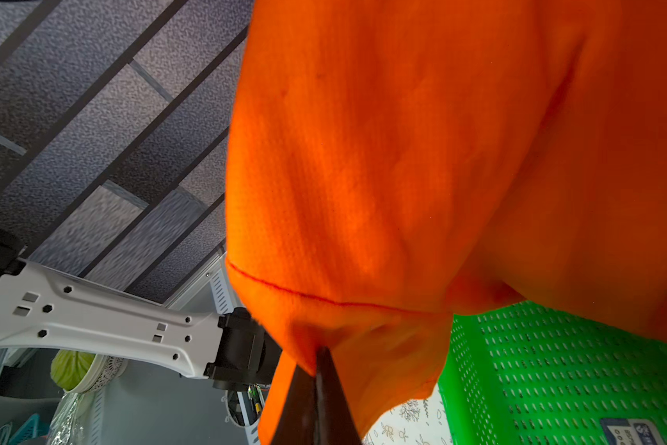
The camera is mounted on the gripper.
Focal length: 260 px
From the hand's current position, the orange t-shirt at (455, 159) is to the right.
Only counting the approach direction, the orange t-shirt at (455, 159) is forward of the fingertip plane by 0.3 inches.
